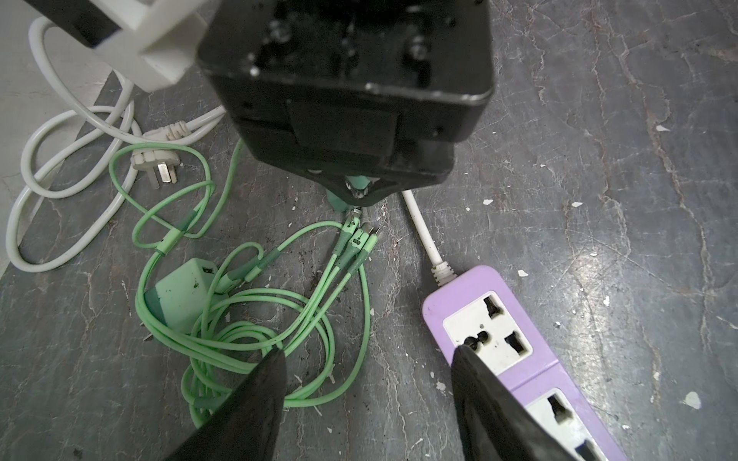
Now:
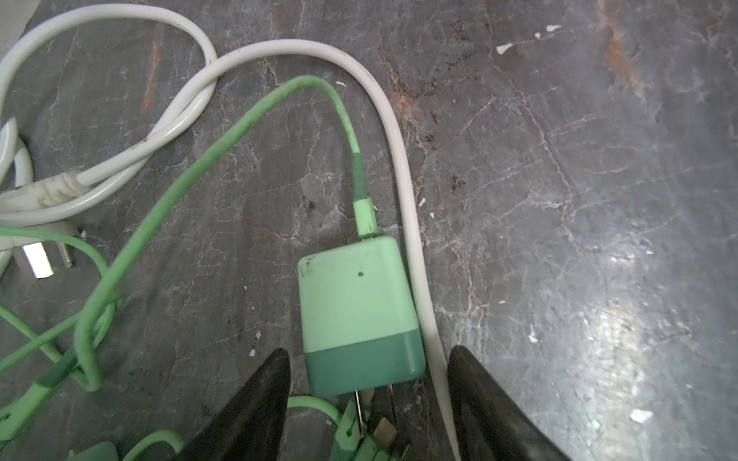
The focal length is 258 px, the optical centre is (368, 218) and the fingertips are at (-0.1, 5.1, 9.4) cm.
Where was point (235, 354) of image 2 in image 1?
[283, 210]
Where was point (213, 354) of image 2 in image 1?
[271, 212]
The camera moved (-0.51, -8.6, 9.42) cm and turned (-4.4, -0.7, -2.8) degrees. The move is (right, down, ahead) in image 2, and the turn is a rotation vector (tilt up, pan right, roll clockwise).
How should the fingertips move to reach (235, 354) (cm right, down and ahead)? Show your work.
Match in image 1: (283, 210)
Lens distortion: small
With the camera's turn undone = (283, 210) rotated by (4.4, 0.7, 2.8) degrees = (287, 186)
Parallax in y = 186 - 354 = -168 px
Pixels from centre = 186 - 218 = -32 px
Depth = (focal length · move down - pixels from centre · move ahead) / parallax = (258 · (-8.6) - (-32) · 9.42) / (-168) = (-2218.8 - (-301.44)) / (-168) = -1917.36 / (-168) = 11.4 cm
Right of the camera ≈ -5.9 cm
Down from the camera ≈ 5.6 cm
Offset = (right, down, depth) - fingertips = (-5.9, 5.6, 11.4) - (-0.1, 5.1, 9.4) = (-5.8, 0.5, 2.0) cm
Would the fingertips close on that exact spot? no
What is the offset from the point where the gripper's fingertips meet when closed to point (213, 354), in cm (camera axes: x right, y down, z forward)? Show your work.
Match in image 1: (271, 212)
Lens distortion: small
With the camera's turn undone = (271, 212) rotated by (4.4, 0.7, 2.8) degrees = (275, 188)
Parallax in y = 188 - 354 = -166 px
Pixels from centre = 188 - 218 = -30 px
Depth = (focal length · move down - pixels from centre · move ahead) / parallax = (258 · (-8.6) - (-30) · 9.42) / (-166) = (-2218.8 - (-282.6)) / (-166) = -1936.2 / (-166) = 11.7 cm
Right of the camera ≈ -7.0 cm
Down from the camera ≈ 5.8 cm
Offset = (right, down, depth) - fingertips = (-7.0, 5.8, 11.7) - (-0.1, 5.1, 9.4) = (-6.9, 0.7, 2.3) cm
Would the fingertips close on that exact spot? no
